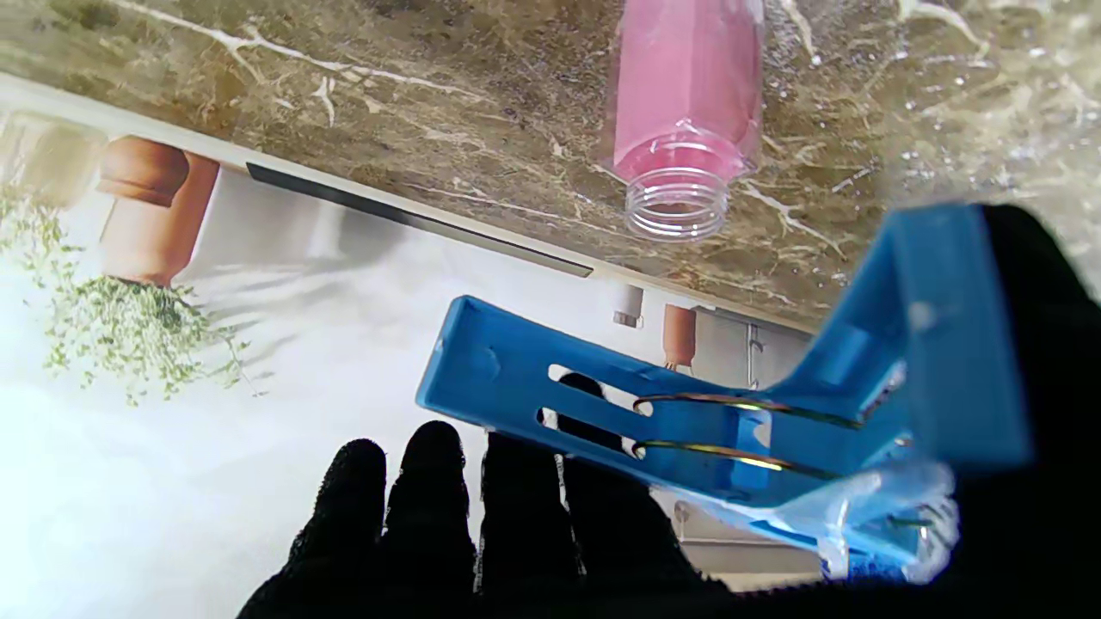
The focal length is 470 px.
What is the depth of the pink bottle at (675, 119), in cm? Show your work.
Real size: about 7.1 cm
Edges: (615, 118), (760, 121)
Size in the image = sqrt((760 - 615)^2 + (121 - 118)^2) = 145 px
Distance = focal length * real size / size in the image = 470 * 7.1 / 145 = 23.0 cm
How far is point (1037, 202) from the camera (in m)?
0.371
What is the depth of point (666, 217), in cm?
22.8
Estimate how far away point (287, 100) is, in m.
0.392
